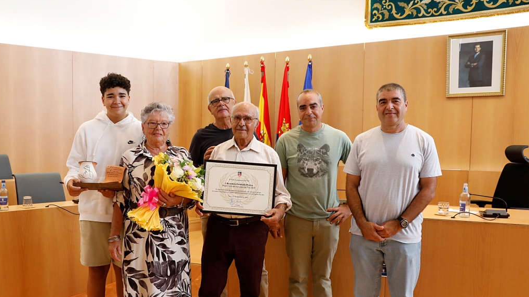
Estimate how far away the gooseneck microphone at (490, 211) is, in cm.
258.0
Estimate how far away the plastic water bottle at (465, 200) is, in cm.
273.0
